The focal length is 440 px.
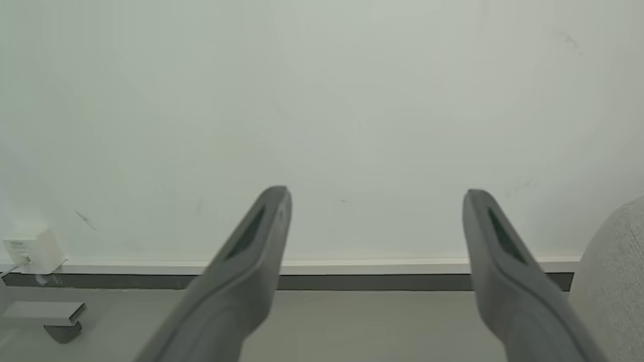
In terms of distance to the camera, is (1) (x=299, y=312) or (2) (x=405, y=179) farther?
(1) (x=299, y=312)

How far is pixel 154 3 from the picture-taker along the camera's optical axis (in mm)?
678

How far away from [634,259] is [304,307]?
0.610 meters

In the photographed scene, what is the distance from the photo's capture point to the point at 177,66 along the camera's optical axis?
0.717 m

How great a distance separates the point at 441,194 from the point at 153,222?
56.1cm

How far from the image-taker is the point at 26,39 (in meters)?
0.775

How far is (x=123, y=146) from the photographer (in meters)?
0.827

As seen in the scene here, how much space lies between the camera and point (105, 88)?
0.777 m

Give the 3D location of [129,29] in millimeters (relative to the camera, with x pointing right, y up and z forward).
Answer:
(-295, 235, 710)

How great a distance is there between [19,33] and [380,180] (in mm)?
641

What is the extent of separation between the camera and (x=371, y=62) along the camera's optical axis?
625 mm

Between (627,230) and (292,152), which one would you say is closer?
(627,230)

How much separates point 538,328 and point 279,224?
0.188 ft

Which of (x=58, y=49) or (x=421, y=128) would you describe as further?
(x=58, y=49)

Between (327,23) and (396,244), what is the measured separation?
38.9 centimetres

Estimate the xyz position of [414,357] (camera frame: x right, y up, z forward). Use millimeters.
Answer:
(144, -280, 680)

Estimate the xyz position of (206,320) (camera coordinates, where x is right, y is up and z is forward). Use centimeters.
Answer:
(-1.9, -2.3, 7.7)

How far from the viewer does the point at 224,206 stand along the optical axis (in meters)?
0.832

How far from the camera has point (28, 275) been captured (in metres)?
1.027

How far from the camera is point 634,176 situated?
0.589 m

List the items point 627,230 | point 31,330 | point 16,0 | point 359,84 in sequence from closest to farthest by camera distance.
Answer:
point 627,230 < point 359,84 < point 16,0 < point 31,330

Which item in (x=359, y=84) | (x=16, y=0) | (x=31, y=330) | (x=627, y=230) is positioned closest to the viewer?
(x=627, y=230)

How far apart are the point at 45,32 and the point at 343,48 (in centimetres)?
49.6
